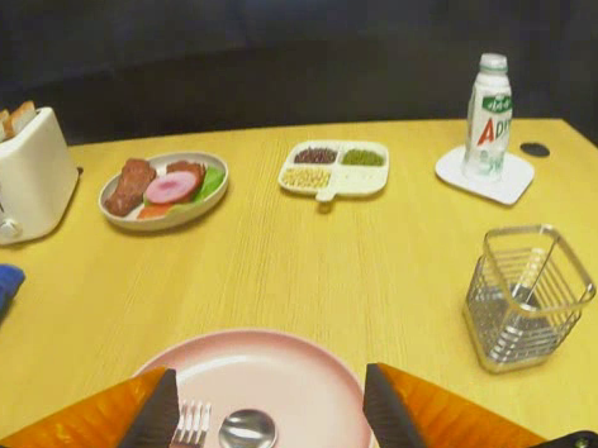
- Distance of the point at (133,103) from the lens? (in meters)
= 0.673
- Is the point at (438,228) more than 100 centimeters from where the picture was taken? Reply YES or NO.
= NO
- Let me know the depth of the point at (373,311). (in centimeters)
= 36.4
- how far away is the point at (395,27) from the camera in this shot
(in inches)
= 23.4
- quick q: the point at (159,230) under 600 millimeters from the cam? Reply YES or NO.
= YES
